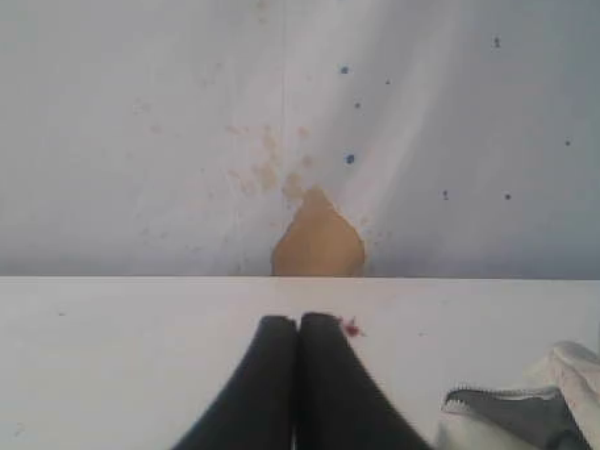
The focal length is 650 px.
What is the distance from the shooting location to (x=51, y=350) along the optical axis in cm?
58.7

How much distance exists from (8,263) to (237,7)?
426 mm

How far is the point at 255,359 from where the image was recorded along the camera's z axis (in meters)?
0.097

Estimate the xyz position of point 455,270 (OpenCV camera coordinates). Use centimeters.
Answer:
(19.7, 5.7, 82.7)

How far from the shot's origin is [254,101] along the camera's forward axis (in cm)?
73.3

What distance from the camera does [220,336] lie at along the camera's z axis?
61.7 cm

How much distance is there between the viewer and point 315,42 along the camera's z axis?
27.80 inches

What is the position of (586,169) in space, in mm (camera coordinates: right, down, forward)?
(339, -67, 775)

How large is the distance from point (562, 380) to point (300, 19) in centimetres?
47.1

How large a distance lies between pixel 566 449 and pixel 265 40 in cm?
50.3

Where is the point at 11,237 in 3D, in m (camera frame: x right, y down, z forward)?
(-0.353, 0.015, 0.794)

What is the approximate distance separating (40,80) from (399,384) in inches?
19.80

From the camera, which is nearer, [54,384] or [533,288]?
[54,384]

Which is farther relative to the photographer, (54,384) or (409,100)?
(409,100)

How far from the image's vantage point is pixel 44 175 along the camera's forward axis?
76.2 centimetres

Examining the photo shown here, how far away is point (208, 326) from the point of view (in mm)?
634

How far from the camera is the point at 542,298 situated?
0.713 metres

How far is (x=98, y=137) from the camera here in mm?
745

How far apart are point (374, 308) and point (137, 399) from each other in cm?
26.6

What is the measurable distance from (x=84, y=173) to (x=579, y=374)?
586 mm

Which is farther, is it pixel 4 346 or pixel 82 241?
pixel 82 241
